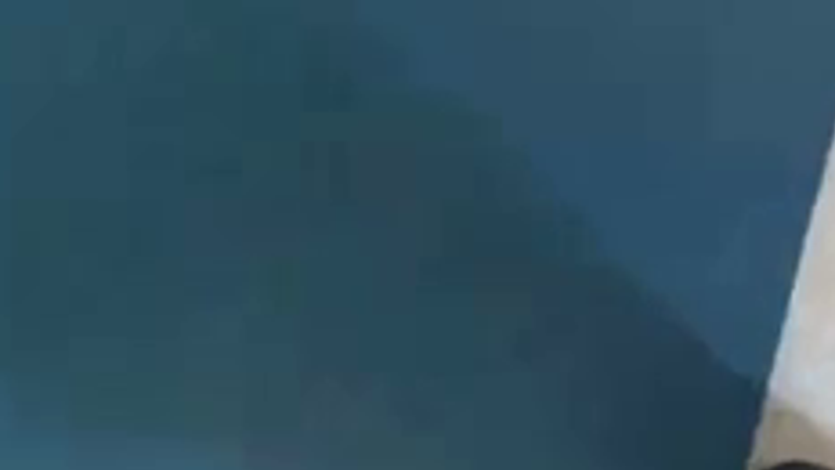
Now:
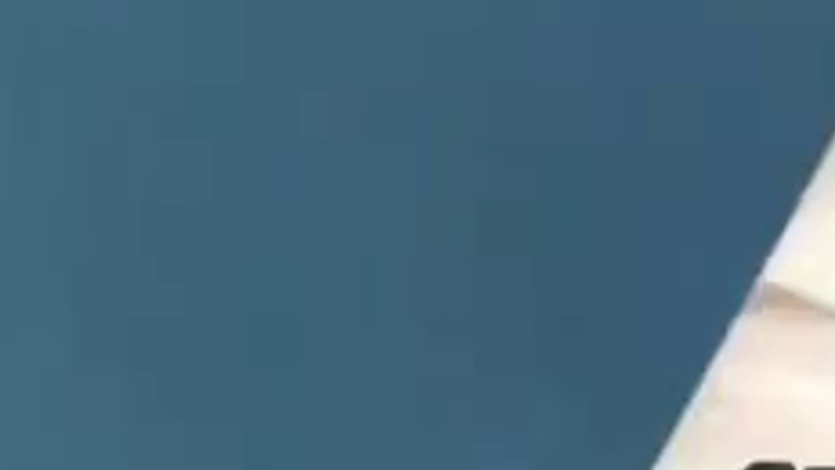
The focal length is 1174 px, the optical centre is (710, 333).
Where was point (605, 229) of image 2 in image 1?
[349, 393]
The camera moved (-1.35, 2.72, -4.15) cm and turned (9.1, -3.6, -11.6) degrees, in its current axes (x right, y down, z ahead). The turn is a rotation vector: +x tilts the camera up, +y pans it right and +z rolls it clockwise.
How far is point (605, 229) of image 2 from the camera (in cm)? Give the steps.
In image 1: (349, 393)
Lens distortion: small
Corrected for the turn = (349, 393) rotated by (-9.1, 3.6, 11.6) degrees = (399, 512)
Disparity in y = 512 − 229 = 283 px
Pixels from centre = 512 − 333 = 179 px
Depth = (focal length × move down − pixels from centre × move ahead) / disparity = (1174 × 2.72 − 179 × (-4.15)) / 283 = (3193.28 − (-742.85)) / 283 = 3936.13 / 283 = 13.9 cm
